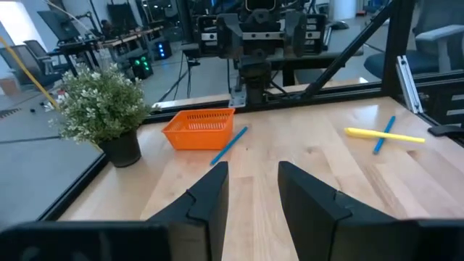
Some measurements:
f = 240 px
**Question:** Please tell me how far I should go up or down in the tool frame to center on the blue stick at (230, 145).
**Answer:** 15.7 centimeters down

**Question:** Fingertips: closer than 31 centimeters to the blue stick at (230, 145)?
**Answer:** No

